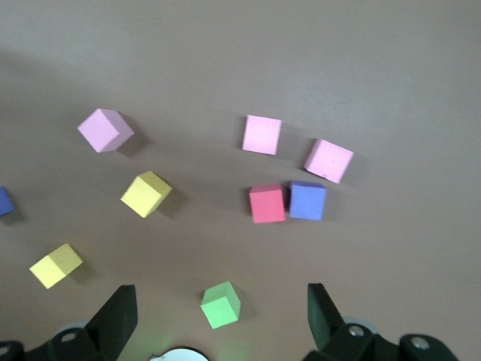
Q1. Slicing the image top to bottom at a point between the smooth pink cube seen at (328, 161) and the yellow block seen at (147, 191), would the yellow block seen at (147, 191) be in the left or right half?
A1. Left

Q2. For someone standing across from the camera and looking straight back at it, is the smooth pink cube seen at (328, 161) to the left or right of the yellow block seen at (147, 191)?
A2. Left

